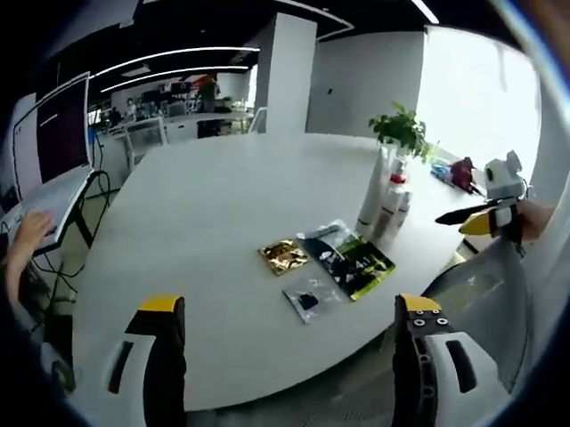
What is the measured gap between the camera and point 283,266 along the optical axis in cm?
28.4

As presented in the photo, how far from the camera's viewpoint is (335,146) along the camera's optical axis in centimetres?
104.2

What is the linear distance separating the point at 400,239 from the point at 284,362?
335mm

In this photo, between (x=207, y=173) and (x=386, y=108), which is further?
(x=386, y=108)

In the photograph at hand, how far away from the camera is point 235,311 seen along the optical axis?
0.213 m

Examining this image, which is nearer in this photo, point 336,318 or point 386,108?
point 336,318

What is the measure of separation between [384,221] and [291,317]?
22.2 cm

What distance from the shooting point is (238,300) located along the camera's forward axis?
0.750 feet

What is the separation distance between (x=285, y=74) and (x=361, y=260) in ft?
9.854

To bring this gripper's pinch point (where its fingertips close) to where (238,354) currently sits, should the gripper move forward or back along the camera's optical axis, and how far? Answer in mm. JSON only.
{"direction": "forward", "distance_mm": 41}

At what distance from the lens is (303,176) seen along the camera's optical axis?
59.1cm

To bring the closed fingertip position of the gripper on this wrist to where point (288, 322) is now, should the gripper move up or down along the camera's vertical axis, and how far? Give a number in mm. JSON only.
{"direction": "down", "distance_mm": 87}

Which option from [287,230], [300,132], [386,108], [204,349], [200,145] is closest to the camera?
[204,349]

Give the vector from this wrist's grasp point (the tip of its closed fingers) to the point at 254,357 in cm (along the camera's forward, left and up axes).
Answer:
(4.1, 3.7, -11.3)

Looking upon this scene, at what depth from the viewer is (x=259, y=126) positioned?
2673 millimetres

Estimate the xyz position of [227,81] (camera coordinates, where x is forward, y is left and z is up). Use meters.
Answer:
(4.084, 1.695, 3.651)

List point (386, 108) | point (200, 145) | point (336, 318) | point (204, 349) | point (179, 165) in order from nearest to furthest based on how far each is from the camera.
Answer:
1. point (204, 349)
2. point (336, 318)
3. point (179, 165)
4. point (200, 145)
5. point (386, 108)

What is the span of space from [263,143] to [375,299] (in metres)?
0.885

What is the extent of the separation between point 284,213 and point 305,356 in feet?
0.941

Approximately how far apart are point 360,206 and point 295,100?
9.308ft

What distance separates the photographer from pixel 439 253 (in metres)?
0.324

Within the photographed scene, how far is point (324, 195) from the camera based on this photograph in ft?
1.618

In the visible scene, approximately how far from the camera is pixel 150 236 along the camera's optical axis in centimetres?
30.2

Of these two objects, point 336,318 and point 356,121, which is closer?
point 336,318

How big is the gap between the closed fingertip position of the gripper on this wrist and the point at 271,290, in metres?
0.138

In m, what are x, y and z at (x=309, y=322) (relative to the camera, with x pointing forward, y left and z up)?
(0.210, -0.026, -0.139)

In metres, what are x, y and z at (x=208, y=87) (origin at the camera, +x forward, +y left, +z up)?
(3.022, 1.662, 2.612)
